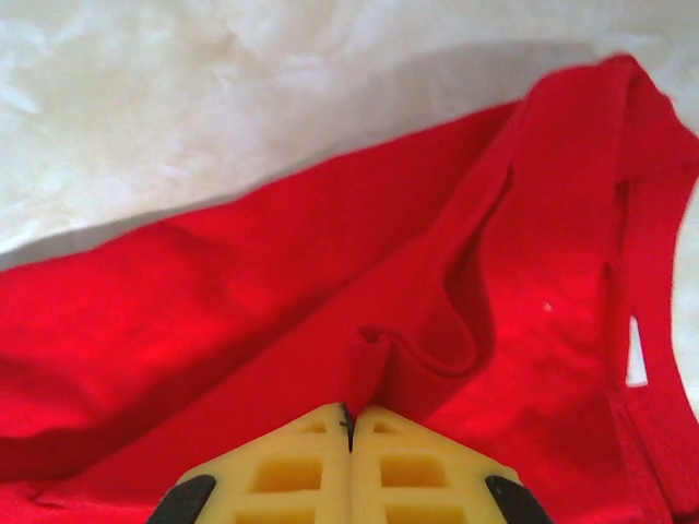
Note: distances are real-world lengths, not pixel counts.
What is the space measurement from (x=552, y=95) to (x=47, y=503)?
0.787 ft

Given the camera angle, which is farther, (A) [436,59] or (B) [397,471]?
(A) [436,59]

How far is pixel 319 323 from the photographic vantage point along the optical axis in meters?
0.162

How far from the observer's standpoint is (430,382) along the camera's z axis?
0.147 metres

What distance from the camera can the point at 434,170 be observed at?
0.165 metres

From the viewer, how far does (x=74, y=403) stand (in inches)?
6.67

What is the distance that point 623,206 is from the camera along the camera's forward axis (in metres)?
0.162

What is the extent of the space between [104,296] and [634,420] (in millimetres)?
211

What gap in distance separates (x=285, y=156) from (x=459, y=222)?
73 millimetres

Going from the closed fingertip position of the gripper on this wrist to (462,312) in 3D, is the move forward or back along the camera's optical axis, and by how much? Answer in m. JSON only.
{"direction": "forward", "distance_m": 0.063}

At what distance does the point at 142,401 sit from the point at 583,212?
0.605 feet

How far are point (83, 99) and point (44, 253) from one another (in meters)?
0.065

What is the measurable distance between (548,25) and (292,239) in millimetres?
131

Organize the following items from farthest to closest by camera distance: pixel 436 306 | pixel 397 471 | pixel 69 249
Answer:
pixel 69 249 > pixel 436 306 > pixel 397 471

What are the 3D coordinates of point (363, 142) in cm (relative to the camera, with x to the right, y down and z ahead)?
(0.5, -4.9, 17.1)

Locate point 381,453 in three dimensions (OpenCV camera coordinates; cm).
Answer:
(0.5, 3.1, 7.1)

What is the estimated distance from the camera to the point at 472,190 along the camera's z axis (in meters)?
0.156

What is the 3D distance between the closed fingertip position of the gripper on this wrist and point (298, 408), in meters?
0.069

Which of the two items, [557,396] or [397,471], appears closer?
[397,471]

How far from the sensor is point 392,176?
166mm

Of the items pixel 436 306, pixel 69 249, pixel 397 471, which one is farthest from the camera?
pixel 69 249

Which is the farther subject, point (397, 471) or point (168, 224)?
point (168, 224)

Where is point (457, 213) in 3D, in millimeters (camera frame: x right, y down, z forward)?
(39, -19, 157)

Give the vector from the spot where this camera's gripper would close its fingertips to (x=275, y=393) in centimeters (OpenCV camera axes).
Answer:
(-2.8, 1.2, 6.7)

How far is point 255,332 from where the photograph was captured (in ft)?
0.558

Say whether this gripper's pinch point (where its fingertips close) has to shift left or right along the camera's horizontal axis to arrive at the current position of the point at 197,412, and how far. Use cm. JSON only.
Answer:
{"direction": "left", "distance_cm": 5.9}

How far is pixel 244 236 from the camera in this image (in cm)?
16.8
